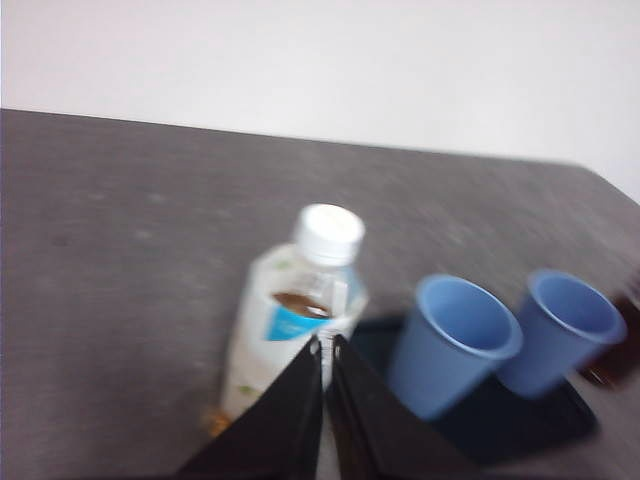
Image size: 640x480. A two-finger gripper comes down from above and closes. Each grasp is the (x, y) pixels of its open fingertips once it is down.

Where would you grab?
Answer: [[396, 317], [493, 390]]

